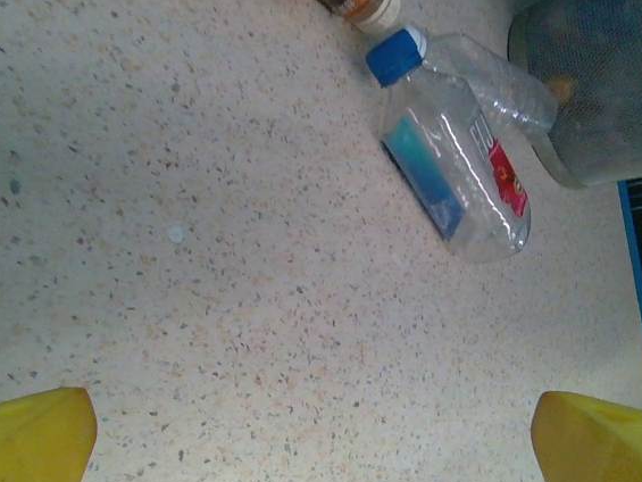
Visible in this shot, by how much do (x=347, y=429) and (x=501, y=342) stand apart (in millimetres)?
179

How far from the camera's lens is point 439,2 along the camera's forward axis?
388mm

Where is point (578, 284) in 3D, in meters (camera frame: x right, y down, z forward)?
(0.278, 0.047, 0.482)

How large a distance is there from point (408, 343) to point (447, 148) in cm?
12.5

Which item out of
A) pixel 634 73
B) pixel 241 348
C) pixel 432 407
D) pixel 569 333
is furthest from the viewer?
pixel 569 333

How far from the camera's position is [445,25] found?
1.273 feet

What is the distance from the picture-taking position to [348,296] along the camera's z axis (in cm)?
25.8

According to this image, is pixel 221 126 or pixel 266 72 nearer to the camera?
pixel 221 126

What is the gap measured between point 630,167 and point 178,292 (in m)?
0.459

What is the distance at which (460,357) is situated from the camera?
0.319 metres

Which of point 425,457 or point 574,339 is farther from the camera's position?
point 574,339

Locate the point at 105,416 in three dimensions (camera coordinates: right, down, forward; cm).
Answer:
(-8.3, 6.7, 16.4)

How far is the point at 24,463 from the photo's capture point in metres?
0.070

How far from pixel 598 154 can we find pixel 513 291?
0.177m

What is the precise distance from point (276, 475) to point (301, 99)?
0.203 metres

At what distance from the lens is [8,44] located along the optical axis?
0.542ft

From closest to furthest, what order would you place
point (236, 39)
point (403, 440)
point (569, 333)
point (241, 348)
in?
point (241, 348) < point (236, 39) < point (403, 440) < point (569, 333)

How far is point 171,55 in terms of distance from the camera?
0.689 ft

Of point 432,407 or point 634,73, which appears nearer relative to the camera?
point 432,407

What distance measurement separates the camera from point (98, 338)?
0.168 metres

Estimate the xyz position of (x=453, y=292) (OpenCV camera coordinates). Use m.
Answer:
(0.098, 0.038, 0.328)

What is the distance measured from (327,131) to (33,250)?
0.172 meters

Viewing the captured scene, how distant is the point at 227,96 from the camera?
8.95 inches
